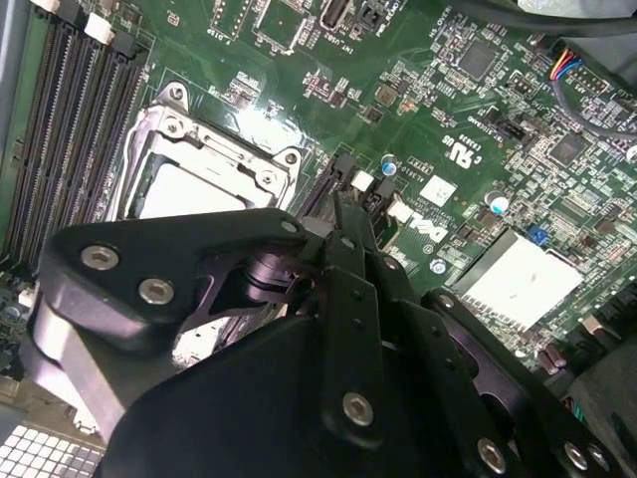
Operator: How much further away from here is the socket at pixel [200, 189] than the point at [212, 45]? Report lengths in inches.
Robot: 0.9
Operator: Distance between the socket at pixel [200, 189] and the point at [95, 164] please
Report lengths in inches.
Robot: 2.1
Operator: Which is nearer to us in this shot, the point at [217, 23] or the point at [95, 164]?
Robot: point at [217, 23]
